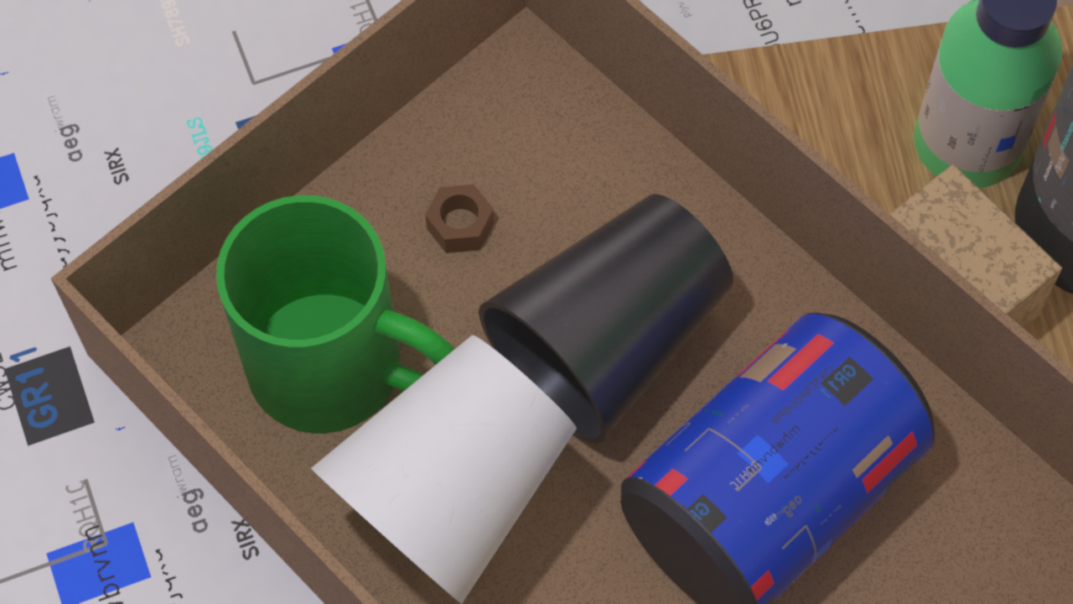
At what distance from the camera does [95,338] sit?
0.856 m

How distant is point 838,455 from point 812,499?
20 millimetres

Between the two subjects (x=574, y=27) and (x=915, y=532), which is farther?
(x=574, y=27)

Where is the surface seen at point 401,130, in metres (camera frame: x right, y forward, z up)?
(-0.061, 0.952, 0.077)

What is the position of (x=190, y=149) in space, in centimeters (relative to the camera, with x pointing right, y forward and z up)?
(-15.5, 95.3, 6.8)

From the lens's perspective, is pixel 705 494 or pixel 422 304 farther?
pixel 422 304

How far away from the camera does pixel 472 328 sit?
0.910 meters

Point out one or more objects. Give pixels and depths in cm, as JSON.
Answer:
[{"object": "mug", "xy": [315, 294], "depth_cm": 91.2}, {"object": "can", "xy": [779, 463], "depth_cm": 80.5}]

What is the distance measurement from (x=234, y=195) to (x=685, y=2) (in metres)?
0.234

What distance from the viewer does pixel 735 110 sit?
886 millimetres

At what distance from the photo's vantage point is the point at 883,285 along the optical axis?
0.889 meters

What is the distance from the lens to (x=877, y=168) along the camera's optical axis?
3.104 feet

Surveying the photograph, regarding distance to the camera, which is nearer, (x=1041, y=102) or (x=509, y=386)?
(x=509, y=386)

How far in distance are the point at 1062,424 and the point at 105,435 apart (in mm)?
394

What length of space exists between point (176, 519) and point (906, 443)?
299 mm

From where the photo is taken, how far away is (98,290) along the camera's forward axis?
0.868 metres

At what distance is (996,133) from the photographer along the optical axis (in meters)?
0.898

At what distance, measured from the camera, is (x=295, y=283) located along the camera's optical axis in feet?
2.948
